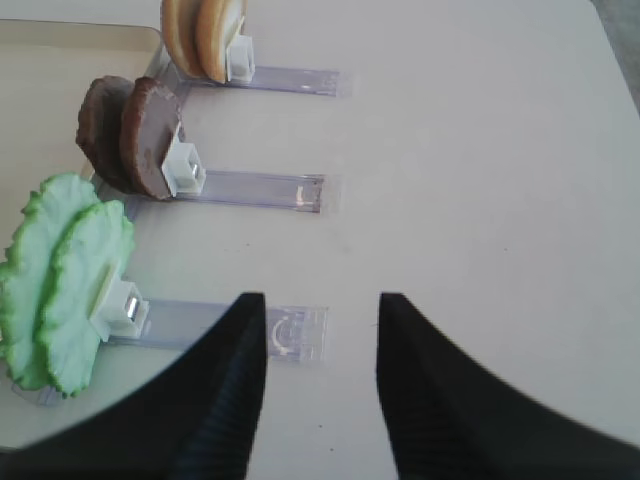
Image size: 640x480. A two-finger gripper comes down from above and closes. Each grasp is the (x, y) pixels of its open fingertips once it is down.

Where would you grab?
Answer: [[112, 122], [186, 127]]

